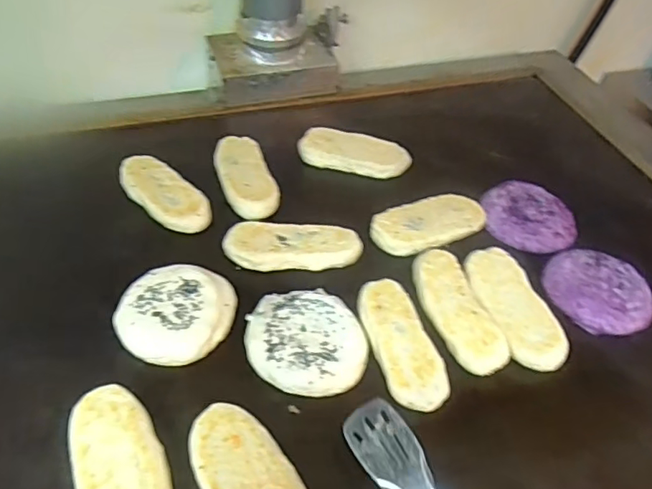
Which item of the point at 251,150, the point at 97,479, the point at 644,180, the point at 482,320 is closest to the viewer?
the point at 97,479

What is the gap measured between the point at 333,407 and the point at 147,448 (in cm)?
17.6

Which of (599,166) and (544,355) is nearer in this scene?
(544,355)

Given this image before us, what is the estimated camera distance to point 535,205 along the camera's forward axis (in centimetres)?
72.8

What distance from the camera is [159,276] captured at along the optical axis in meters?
0.59

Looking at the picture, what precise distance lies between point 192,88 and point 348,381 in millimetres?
601

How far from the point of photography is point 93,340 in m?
0.55

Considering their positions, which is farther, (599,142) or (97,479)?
(599,142)

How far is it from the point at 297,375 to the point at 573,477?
267 millimetres

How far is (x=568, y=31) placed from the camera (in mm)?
1126

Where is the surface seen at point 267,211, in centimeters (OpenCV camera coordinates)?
(-7.6, -4.3, 69.2)

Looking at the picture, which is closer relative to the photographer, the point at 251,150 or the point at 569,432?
the point at 569,432

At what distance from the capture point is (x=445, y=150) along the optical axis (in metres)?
0.80

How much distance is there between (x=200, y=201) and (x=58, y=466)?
1.101 ft

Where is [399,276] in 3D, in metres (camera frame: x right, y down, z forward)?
(0.087, 0.038, 0.653)

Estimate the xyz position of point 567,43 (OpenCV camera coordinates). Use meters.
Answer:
(0.490, -0.410, 1.143)

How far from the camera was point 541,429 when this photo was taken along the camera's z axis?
1.763 ft

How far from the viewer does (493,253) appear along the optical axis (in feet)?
2.16

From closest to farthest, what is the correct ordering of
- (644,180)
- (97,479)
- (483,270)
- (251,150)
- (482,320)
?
(97,479) → (482,320) → (483,270) → (251,150) → (644,180)

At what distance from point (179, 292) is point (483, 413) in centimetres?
33.1

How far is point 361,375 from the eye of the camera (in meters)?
0.55

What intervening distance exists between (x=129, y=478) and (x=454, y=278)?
38.8 cm

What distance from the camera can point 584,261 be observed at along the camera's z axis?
0.67 m
